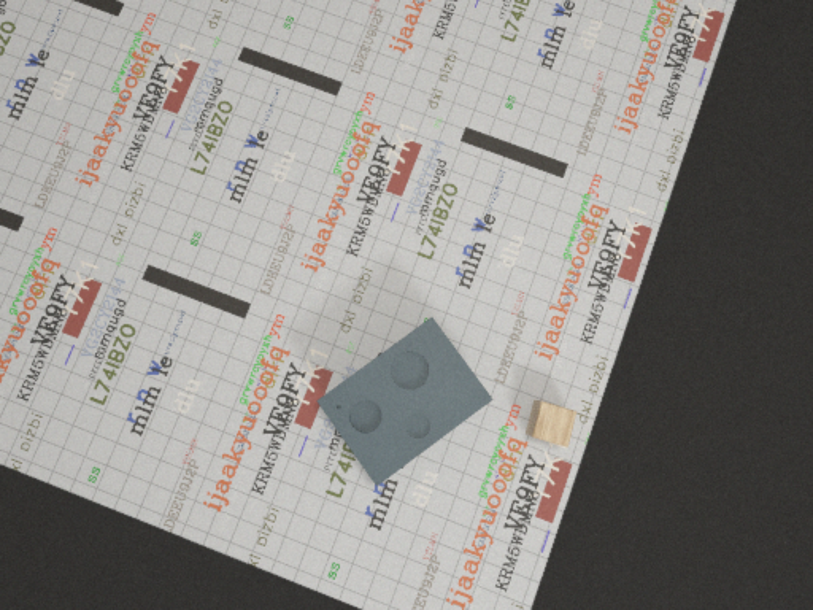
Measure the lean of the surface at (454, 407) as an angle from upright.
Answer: 90 deg
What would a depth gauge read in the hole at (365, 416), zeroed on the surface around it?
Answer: 0.007 m
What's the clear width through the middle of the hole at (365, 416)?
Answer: 0.034 m
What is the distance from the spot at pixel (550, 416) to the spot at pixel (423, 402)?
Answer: 0.142 m
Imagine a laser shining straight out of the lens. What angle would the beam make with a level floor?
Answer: 83 deg
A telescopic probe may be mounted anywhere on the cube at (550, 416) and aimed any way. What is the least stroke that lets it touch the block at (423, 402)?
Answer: 0.055 m
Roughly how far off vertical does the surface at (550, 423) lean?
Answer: 90 deg
